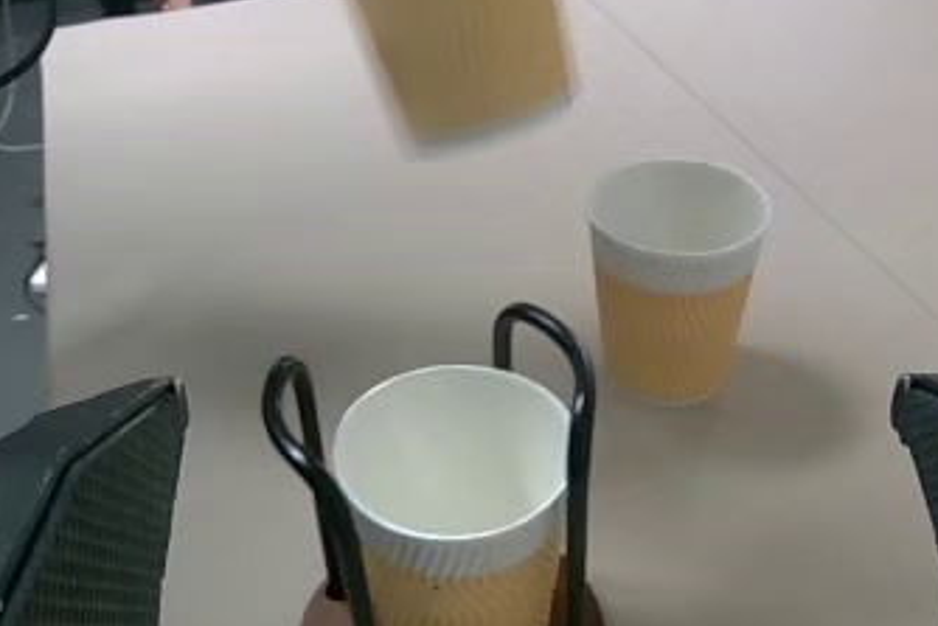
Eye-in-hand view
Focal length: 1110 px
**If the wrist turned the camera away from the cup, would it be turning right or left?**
left

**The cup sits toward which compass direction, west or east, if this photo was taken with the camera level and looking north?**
east

